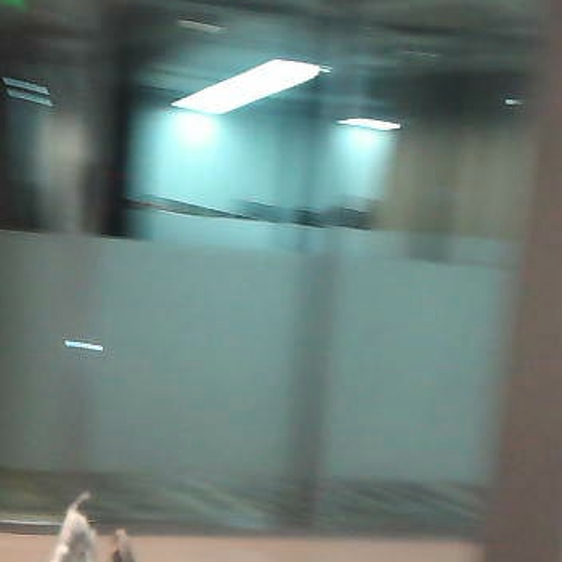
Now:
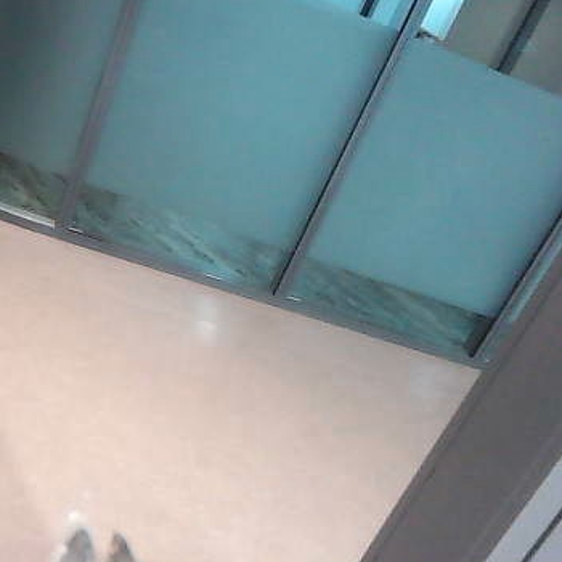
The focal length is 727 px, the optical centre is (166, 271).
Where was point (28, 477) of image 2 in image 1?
out of view
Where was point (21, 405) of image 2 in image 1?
out of view
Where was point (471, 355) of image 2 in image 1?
hidden
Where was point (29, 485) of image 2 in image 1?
out of view
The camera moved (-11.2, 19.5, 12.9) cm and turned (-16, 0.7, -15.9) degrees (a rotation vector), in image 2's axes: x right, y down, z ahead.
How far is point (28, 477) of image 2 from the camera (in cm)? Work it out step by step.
Same point in image 1: out of view, so can't triangulate
Estimated depth: about 159.0 cm
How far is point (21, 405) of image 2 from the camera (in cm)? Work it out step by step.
Same point in image 1: out of view, so can't triangulate
Estimated depth: about 179.9 cm
